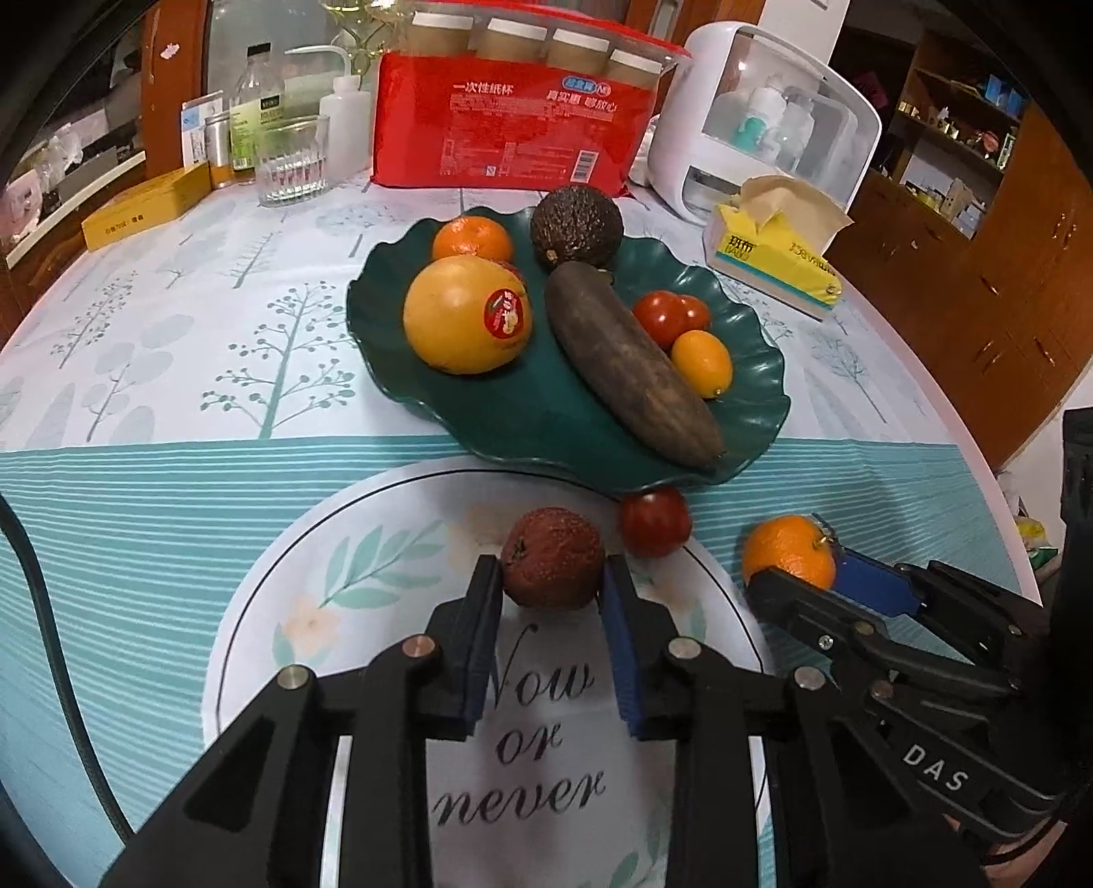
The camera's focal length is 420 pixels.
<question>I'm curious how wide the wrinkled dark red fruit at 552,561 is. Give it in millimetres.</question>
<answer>30 millimetres</answer>
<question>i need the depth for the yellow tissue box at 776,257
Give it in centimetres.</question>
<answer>31.0 centimetres</answer>
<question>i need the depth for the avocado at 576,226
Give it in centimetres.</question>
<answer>22.3 centimetres</answer>
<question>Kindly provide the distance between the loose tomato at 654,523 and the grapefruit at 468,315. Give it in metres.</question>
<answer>0.103 metres</answer>
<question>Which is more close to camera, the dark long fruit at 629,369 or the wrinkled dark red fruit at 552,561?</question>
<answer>The wrinkled dark red fruit</answer>
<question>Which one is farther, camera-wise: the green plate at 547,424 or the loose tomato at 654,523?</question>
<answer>The green plate</answer>
